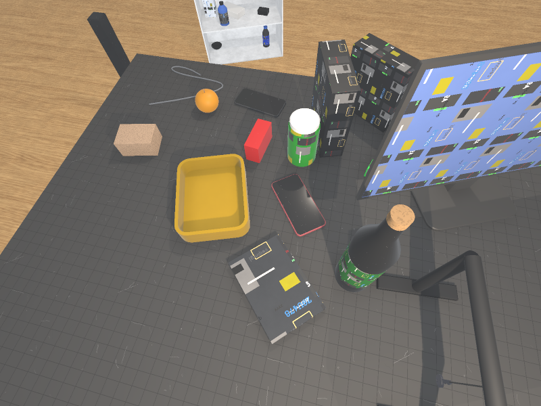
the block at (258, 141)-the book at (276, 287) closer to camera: book
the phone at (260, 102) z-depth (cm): 88
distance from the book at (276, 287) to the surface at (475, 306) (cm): 35
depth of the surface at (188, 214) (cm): 72
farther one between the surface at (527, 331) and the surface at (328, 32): surface at (328, 32)
